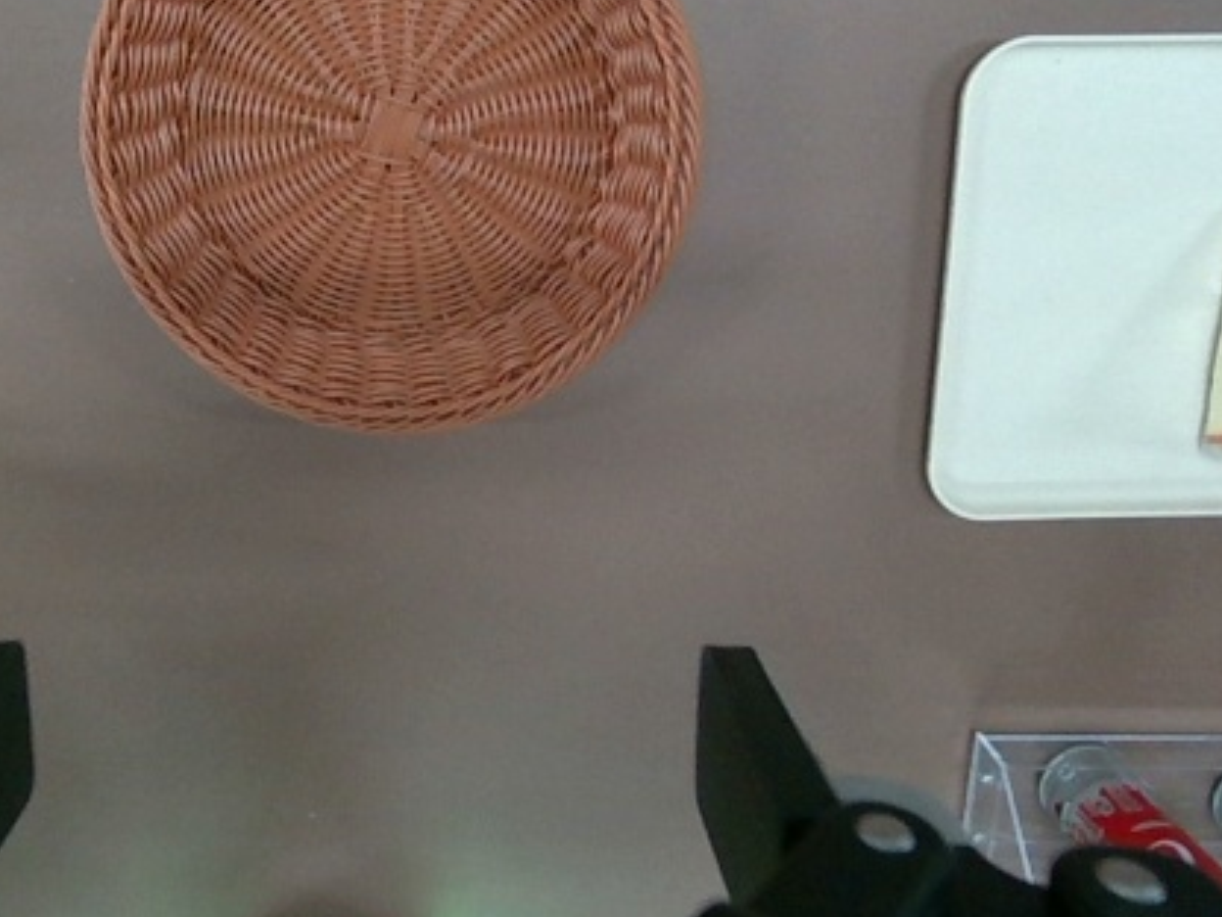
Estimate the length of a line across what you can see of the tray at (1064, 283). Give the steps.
Actual span ≈ 26.7 cm
Edges: (1158, 36), (1158, 515)
Span in pixels = 515 − 36 = 479 px
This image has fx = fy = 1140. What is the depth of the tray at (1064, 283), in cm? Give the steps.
Depth = focal length × actual span / span in pixels = 1140 × 26.7 / 479 = 63.5 cm
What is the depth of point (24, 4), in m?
0.576
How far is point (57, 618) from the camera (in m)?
0.659
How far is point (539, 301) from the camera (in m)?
0.590
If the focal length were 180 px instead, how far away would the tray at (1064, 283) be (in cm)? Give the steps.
Depth = focal length × actual span / span in pixels = 180 × 26.7 / 479 = 10.0 cm
